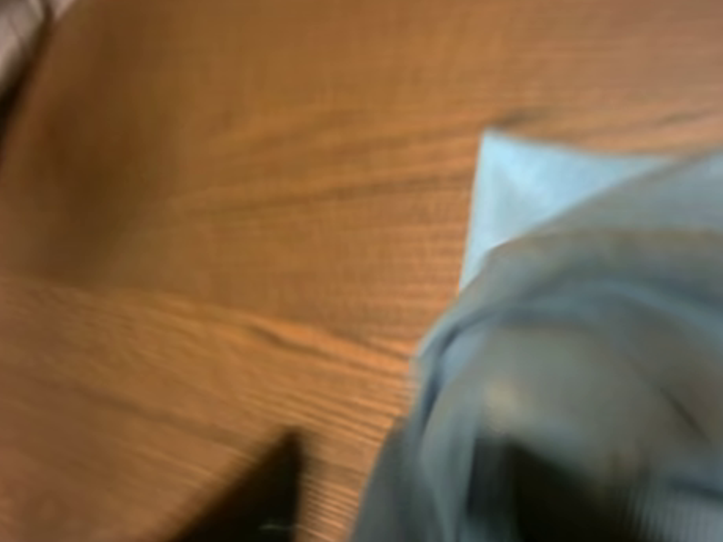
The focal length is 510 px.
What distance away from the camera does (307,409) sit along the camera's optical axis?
29.1 cm

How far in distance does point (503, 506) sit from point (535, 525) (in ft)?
0.061

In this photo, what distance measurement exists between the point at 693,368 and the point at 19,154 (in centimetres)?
47.8

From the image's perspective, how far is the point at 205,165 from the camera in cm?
33.0

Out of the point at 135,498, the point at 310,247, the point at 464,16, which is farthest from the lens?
the point at 135,498

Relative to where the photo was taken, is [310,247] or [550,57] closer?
[550,57]

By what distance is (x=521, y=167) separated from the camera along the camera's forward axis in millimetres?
234

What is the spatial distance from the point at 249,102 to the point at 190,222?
8.4 centimetres

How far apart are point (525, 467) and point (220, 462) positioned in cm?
28.4

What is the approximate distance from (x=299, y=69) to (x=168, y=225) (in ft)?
0.436

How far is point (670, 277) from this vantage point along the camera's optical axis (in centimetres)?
19.1

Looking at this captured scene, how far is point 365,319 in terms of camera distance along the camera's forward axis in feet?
0.900

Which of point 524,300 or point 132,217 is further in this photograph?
point 132,217

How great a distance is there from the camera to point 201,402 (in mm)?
328

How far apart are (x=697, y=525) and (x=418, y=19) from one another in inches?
10.16

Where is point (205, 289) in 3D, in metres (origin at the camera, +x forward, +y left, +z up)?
(0.328, 0.097, -0.012)

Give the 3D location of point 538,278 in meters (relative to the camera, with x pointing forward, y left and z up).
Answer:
(0.216, -0.077, -0.003)

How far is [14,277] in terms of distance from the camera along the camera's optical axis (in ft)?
1.384

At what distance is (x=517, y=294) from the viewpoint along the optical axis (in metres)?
0.220

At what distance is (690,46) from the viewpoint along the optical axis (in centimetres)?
20.2

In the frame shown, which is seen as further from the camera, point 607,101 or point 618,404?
point 607,101

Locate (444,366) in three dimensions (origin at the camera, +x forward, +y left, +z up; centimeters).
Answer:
(24.3, -4.0, -4.6)

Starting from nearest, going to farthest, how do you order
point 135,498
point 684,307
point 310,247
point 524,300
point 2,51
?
point 684,307 → point 524,300 → point 310,247 → point 135,498 → point 2,51
